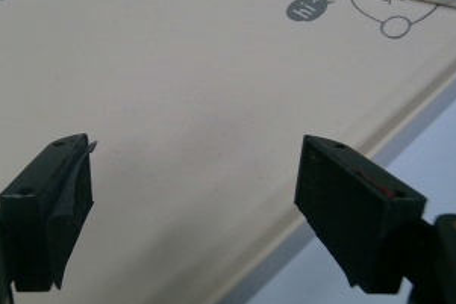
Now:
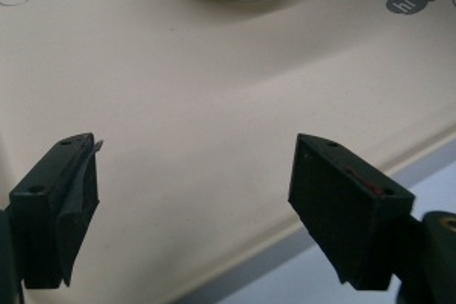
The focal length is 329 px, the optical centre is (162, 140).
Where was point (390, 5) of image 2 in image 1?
[290, 12]
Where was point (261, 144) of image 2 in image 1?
[164, 204]
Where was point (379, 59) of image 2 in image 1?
[285, 77]
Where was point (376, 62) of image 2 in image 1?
[282, 81]
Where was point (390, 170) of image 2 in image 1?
hidden
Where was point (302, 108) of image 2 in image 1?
[207, 150]
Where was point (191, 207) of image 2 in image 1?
[88, 303]
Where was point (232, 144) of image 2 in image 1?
[131, 211]
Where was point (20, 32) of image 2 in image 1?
out of view
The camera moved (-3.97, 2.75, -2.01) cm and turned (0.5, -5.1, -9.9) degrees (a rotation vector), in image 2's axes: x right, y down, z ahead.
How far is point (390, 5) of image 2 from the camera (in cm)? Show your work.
In image 1: (290, 12)
Lens distortion: small
Without the rotation = (290, 12) rotated by (-0.5, 5.1, 9.9) degrees = (345, 37)
Shift in x = 345 - 390 = -45 px
Pixels from centre = 345 - 162 = 183 px
Depth = (focal length * move right - pixels from centre * move ahead) / shift = (329 * (-3.97) - 183 * (-2.01)) / (-45) = (-1306.13 - (-367.83)) / (-45) = -938.3 / (-45) = 20.9 cm
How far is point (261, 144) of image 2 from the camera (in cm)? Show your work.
In image 1: (164, 204)
Lens distortion: small
Without the rotation = (164, 204) rotated by (-0.5, 5.1, 9.9) degrees = (182, 209)
Shift in x = 182 - 261 = -79 px
Pixels from centre = 182 - 162 = 20 px
Depth = (focal length * move right - pixels from centre * move ahead) / shift = (329 * (-3.97) - 20 * (-2.01)) / (-79) = (-1306.13 - (-40.2)) / (-79) = -1265.93 / (-79) = 16.0 cm
